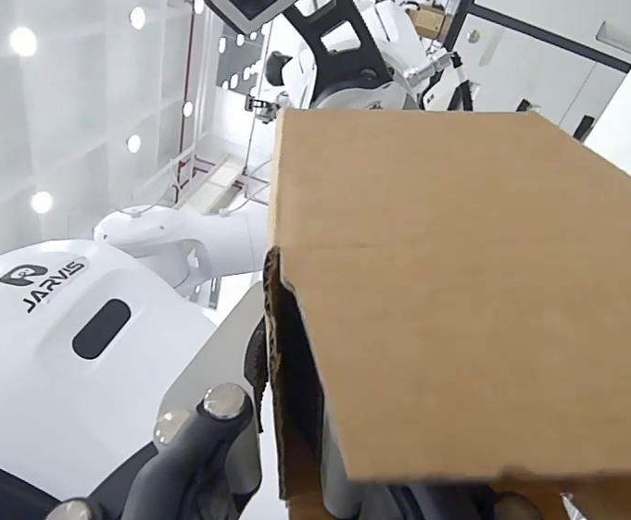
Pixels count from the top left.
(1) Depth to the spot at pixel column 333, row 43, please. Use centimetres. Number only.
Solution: 26.9
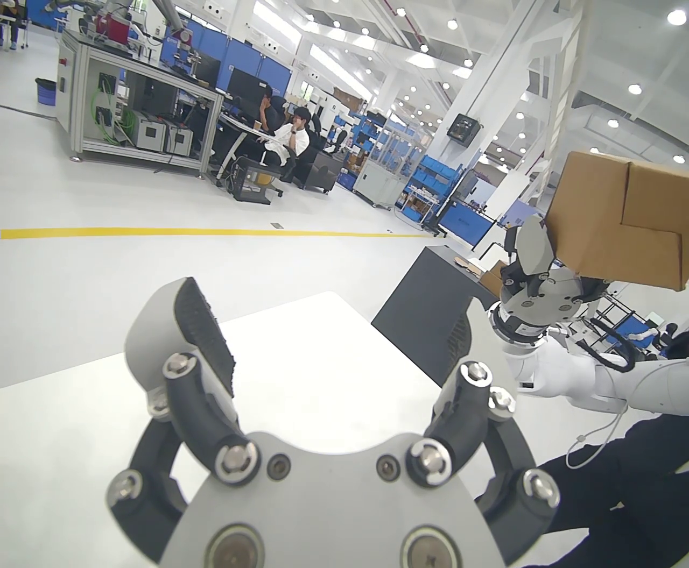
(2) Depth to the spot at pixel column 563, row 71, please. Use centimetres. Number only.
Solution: 472.3
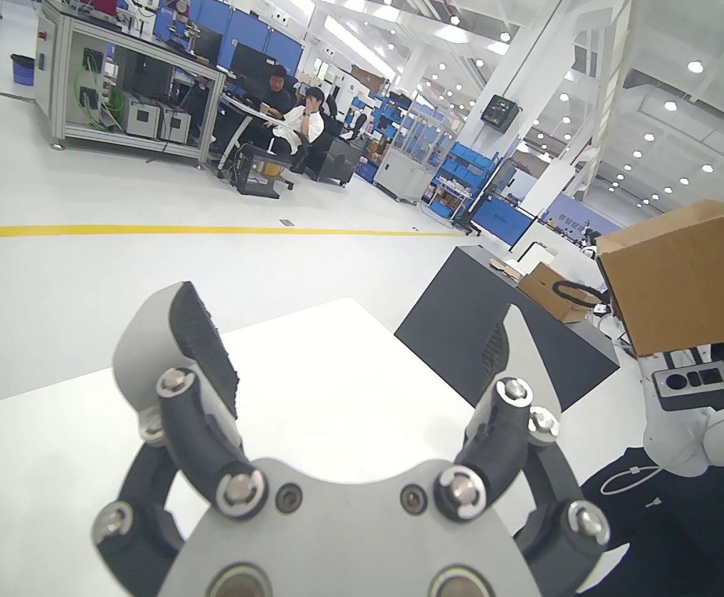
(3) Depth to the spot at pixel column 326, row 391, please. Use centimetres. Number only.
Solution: 62.8
